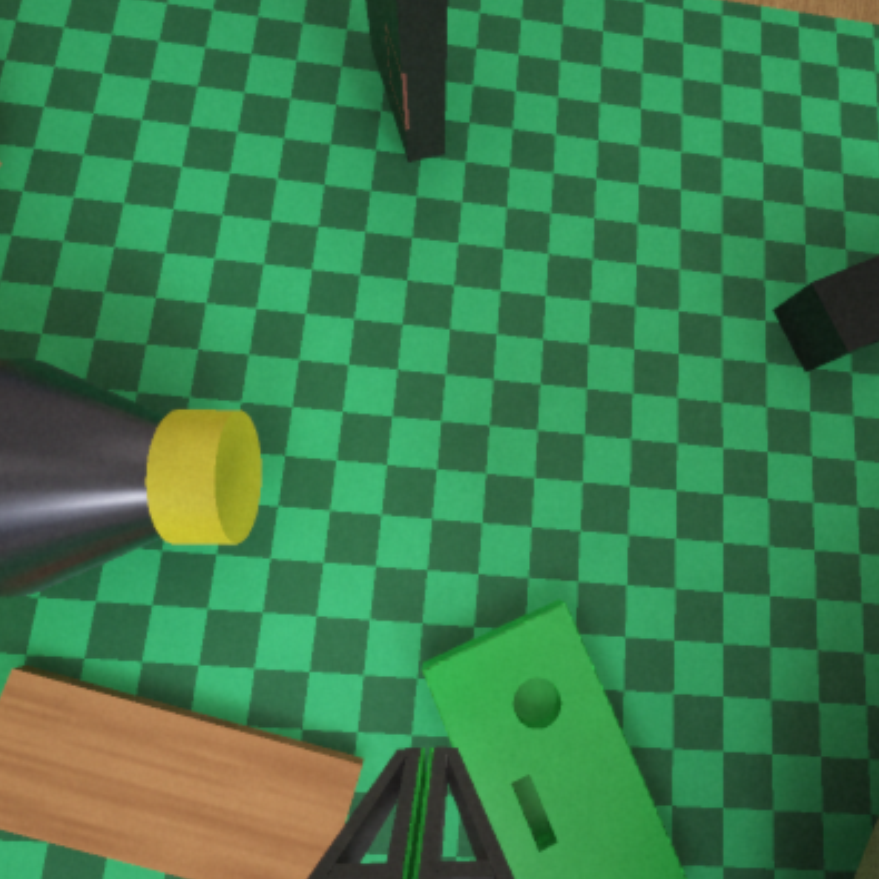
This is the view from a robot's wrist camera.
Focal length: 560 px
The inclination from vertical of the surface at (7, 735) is 90 degrees.
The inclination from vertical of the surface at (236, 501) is 0 degrees.
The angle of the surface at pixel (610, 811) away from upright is 90 degrees.
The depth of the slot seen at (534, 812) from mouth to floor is 0.7cm.
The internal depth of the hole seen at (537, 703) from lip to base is 0.6cm.
